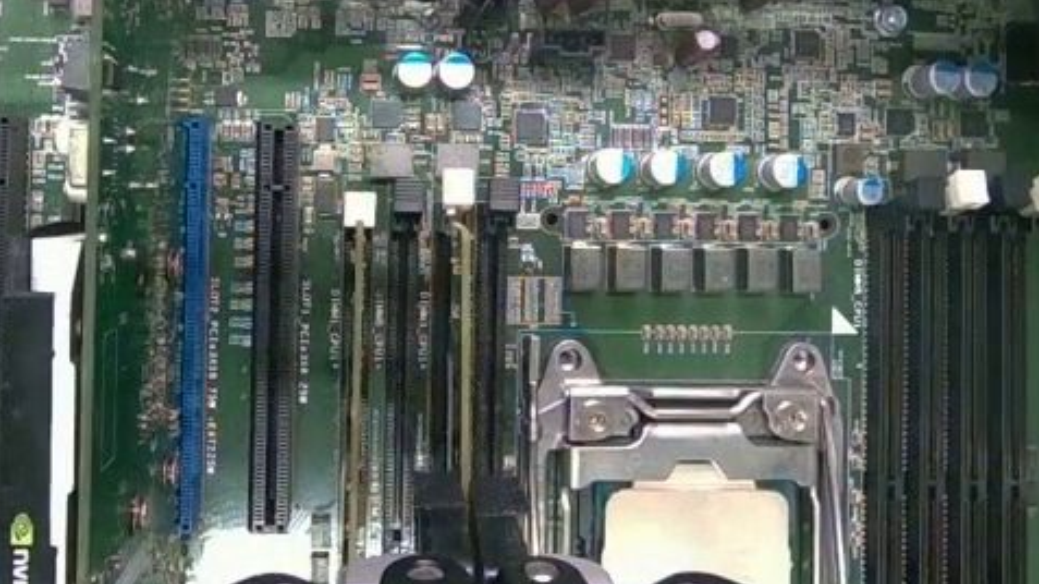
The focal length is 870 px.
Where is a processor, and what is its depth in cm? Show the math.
Position in the image: (700, 537)
Endpoints: (604, 534), (789, 531)
Size in the image = √((789 − 604)² + (534 − 531)²) = 185 px
True size ≈ 4.3 cm
Depth = focal length × true size ÷ size in the image = 870 × 4.3 ÷ 185 = 20.2 cm
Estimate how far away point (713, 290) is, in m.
0.20
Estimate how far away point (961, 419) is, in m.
0.20
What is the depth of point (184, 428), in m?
0.19
